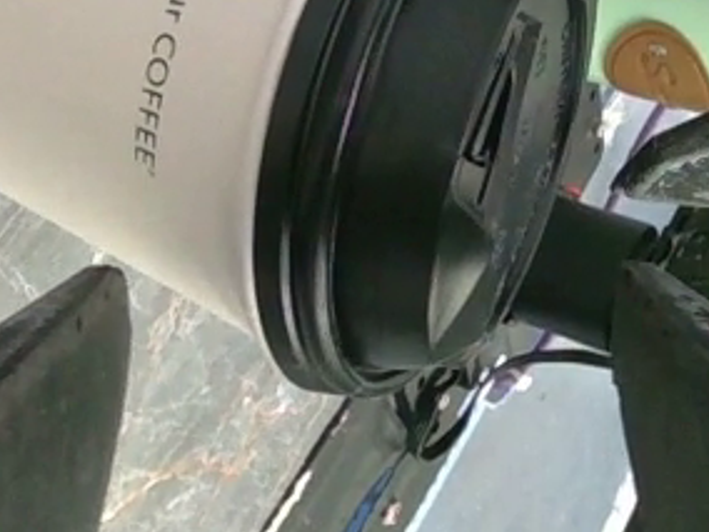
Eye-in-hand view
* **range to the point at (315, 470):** 43 cm
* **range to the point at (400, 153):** 13 cm
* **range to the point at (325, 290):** 14 cm
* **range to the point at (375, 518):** 48 cm
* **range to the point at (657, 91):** 37 cm
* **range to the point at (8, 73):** 16 cm
